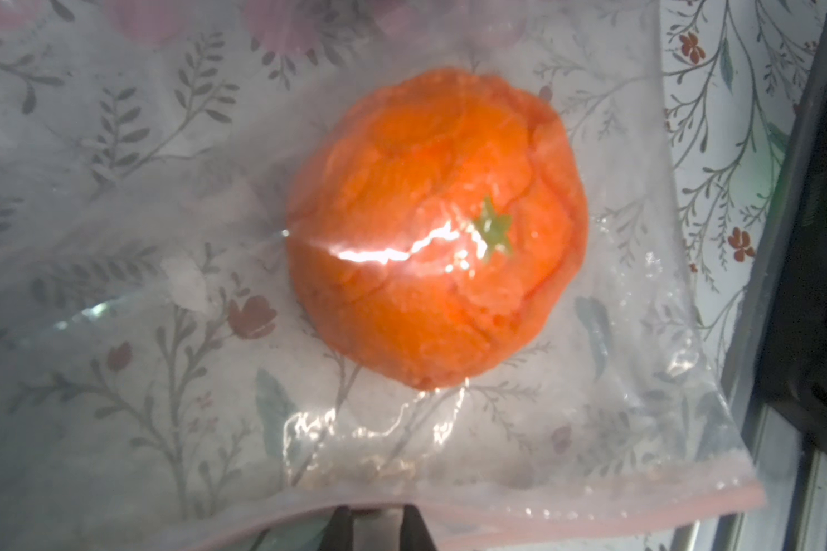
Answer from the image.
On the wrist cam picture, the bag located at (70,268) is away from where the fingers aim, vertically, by 2.2 in up.
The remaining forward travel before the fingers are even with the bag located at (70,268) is 1.0 in.
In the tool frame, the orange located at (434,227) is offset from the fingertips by 0.5 in right, 2.7 in up and 0.5 in forward.
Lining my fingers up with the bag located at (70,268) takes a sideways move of 3.0 in left.
